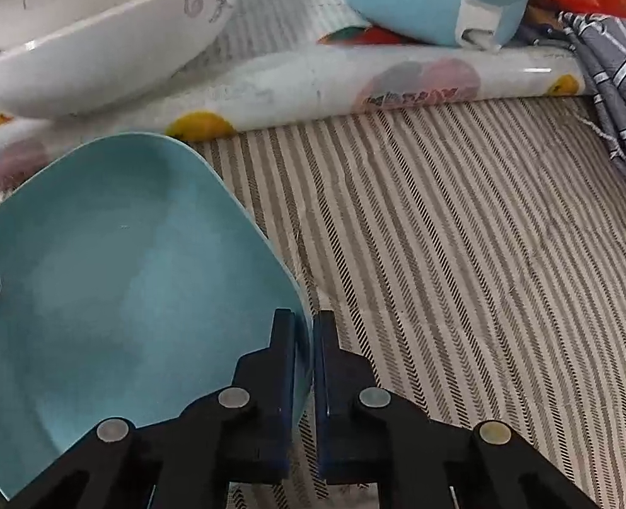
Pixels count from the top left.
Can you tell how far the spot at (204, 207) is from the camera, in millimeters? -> 146
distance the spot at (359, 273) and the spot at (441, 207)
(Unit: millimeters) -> 57
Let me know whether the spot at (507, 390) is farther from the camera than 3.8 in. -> Yes
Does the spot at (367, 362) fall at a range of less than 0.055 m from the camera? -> No
